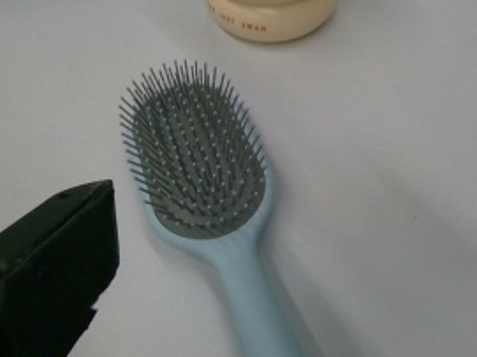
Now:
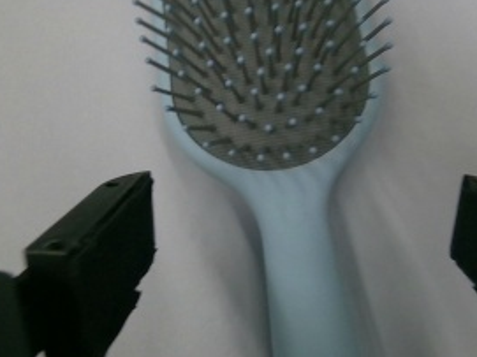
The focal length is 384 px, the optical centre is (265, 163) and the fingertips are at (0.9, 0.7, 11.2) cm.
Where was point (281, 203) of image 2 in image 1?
[228, 255]
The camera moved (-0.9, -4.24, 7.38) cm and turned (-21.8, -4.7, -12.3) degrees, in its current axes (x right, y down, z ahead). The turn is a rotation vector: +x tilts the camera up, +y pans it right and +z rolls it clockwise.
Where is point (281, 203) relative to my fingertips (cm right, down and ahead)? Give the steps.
In image 1: (228, 255)
Lens distortion: small
Without the rotation = (228, 255) rotated by (21.8, 4.7, 12.3) degrees = (257, 101)
Parallax in y = 101 − 203 = -102 px
Pixels from centre = 101 − 163 = -62 px
Depth = (focal length × move down − pixels from centre × move ahead) / parallax = (384 × (-4.24) − (-62) × 7.38) / (-102) = (-1628.16 − (-457.56)) / (-102) = -1170.6 / (-102) = 11.5 cm
Right of the camera = (x − centre x) × depth / focal length = (281 − 265) × 11.5 / 384 = 0.5 cm
Down from the camera = (y − centre y) × depth / focal length = (203 − 163) × 11.5 / 384 = 1.2 cm
From the fingertips = (right, down, depth) − fingertips = (0.5, 1.2, 11.5) − (0.9, 0.7, 11.2) = (-0.4, 0.5, 0.3) cm
Between the fingers? yes
